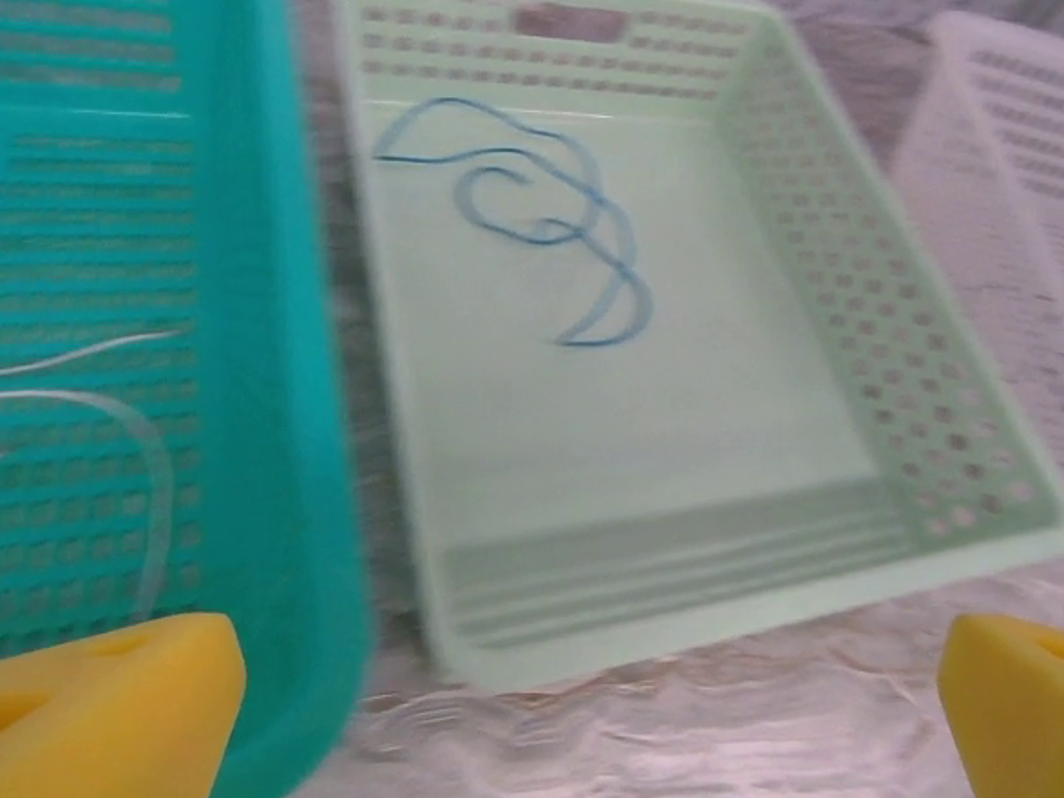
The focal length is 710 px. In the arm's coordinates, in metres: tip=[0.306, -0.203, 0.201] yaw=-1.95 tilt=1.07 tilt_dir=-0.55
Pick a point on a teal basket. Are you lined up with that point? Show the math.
Teal basket: at (154, 210)
Spot straight below the gripper: (427, 785)
Error right in the image ≈ -0.151 m
Error up in the image ≈ 0.220 m
Image right, in the arm's axes = (cos(yaw), sin(yaw)) = (cos(-1.95), sin(-1.95)) = (-0.370, -0.929)
Image up, in the arm's axes = (-sin(yaw), cos(yaw)) = (0.929, -0.370)
Move = error right × image right + error up × image up = -0.151 × (-0.370, -0.929) + 0.220 × (0.929, -0.370) = (0.260, 0.059) m
New position = tip + move = (0.306, -0.203) + (0.260, 0.059) = (0.566, -0.144) m
Distance to move = √(0.260² + 0.059²) = 0.267 m
Lined up (within 0.02 m)? 0.267 ≥ 0.02, so no
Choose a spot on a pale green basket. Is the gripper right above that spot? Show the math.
Pale green basket: at (806, 449)
Spot straight below the gripper: (427, 785)
Error right in the image ≈ 0.168 m
Error up in the image ≈ 0.153 m
Image right, in the arm's axes = (cos(yaw), sin(yaw)) = (cos(-1.95), sin(-1.95)) = (-0.370, -0.929)
Image up, in the arm's axes = (-sin(yaw), cos(yaw)) = (0.929, -0.370)
Move = error right × image right + error up × image up = 0.168 × (-0.370, -0.929) + 0.153 × (0.929, -0.370) = (0.080, -0.213) m
New position = tip + move = (0.306, -0.203) + (0.080, -0.213) = (0.386, -0.416) m
Distance to move = √(0.080² + (-0.213)²) = 0.228 m
Lined up (within 0.02 m)? 0.228 ≥ 0.02, so no
